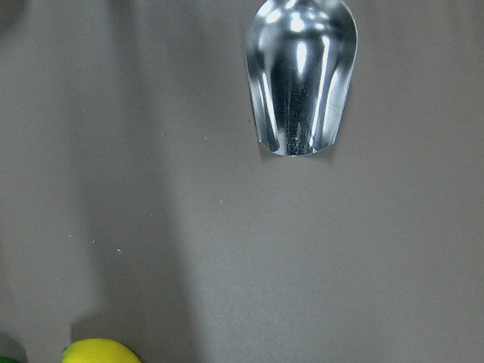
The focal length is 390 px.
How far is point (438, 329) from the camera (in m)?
0.38
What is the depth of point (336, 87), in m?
0.35
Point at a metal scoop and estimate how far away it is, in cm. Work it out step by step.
Pixel: (304, 67)
Endpoints: (247, 60), (354, 60)
Span in the image = 354 - 247 = 107 px
True span ~ 9.3 cm
Distance from the camera = focal length * true span / span in the image = 390 * 9.3 / 107 = 33.9 cm
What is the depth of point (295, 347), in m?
0.39
